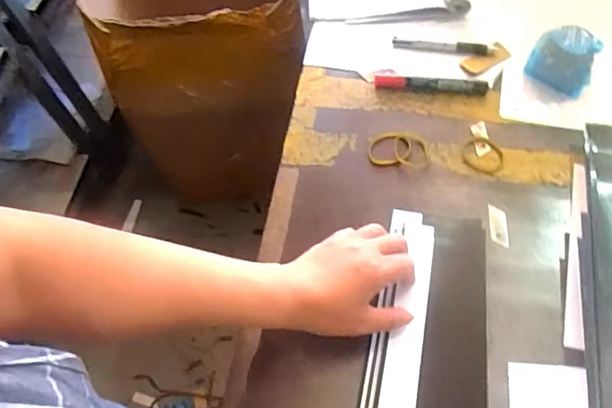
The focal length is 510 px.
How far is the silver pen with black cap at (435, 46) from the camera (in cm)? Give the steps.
Opposite edges: (391, 44), (491, 50)
Real size ~ 13.2 cm
Size in the image = sqrt((491 - 391)**2 + (50 - 44)**2) = 100 px
Distance from the camera = focal length * real size / size in the image = 510 * 13.2 / 100 = 67.3 cm
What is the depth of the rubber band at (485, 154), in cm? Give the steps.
Opposite edges: (462, 156), (503, 156)
Real size ~ 4.8 cm
Size in the image = 503 - 462 = 41 px
Distance from the camera = focal length * real size / size in the image = 510 * 4.8 / 41 = 59.7 cm
